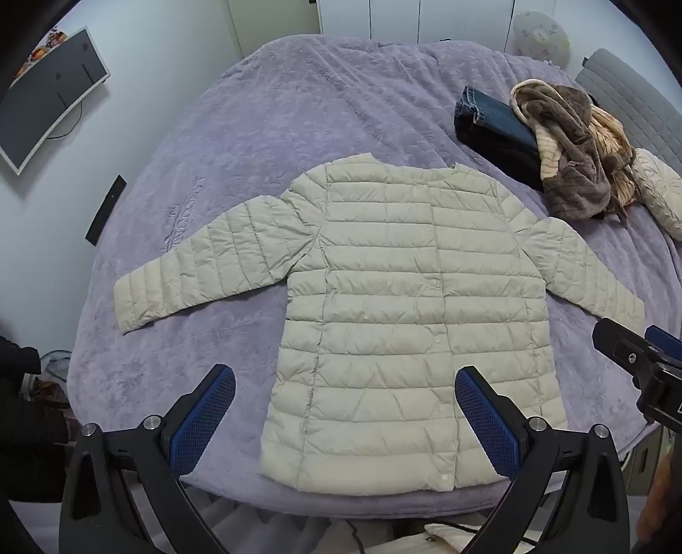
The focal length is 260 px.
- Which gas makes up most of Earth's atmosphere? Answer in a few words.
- Nitrogen.
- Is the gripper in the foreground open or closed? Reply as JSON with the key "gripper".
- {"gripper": "open"}
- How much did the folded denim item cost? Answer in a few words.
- Can't tell from the photo.
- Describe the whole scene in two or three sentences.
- A pale quilted garment is laid out flat with its sleeves spread on a bed with a fluffy purple cover. Folded denim and a bundle of brown and tan fabric lie near the far right corner of the bed. Black gripper parts with blue pads show in the foreground, and a screen is mounted on the wall at the left.
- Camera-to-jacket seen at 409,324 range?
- 306mm
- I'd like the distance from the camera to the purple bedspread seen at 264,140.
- 508mm
